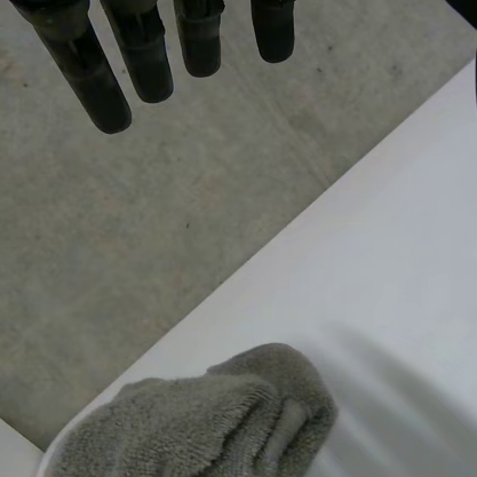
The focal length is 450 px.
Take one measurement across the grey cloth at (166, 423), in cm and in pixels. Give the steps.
True span ≈ 16.2 cm
Edge pixels: (74, 423), (333, 423)
Apparent span = 333 - 74 = 259 px
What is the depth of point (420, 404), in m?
0.25
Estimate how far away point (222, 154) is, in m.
0.66
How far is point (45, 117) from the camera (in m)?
0.58
